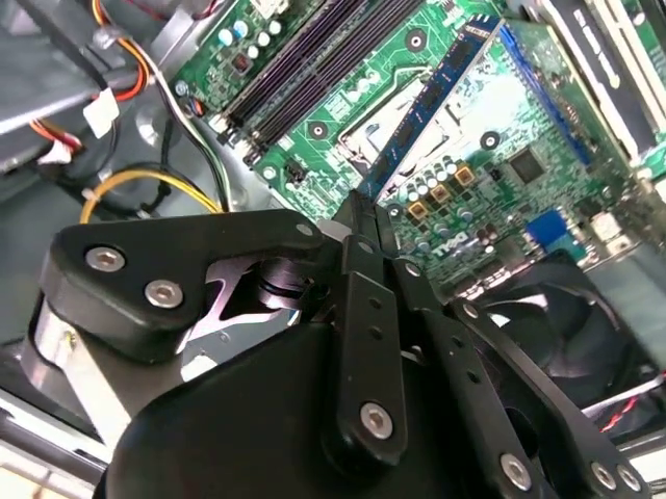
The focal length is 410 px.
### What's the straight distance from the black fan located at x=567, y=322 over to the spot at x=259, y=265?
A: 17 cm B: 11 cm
A

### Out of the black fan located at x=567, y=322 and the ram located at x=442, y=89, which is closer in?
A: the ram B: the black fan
A

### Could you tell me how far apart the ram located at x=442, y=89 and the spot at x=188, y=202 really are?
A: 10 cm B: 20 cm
B

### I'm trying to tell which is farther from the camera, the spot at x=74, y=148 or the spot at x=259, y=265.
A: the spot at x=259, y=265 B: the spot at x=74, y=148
B

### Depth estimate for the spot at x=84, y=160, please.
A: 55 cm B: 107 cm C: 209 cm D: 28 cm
D

